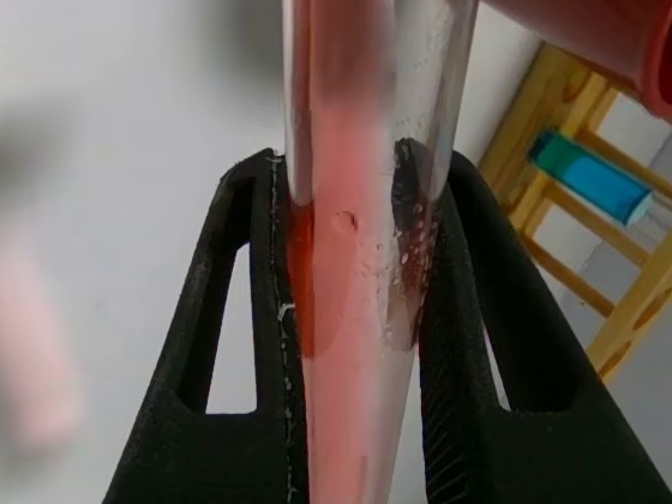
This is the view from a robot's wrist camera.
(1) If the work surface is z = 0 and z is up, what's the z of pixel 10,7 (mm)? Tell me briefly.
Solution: Its height is 0 millimetres.
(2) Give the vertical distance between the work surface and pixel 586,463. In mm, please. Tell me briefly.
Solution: Its height is 129 millimetres.
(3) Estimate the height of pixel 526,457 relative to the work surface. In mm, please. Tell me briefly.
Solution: Its height is 125 millimetres.
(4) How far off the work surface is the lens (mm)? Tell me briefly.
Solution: It's 136 millimetres up.
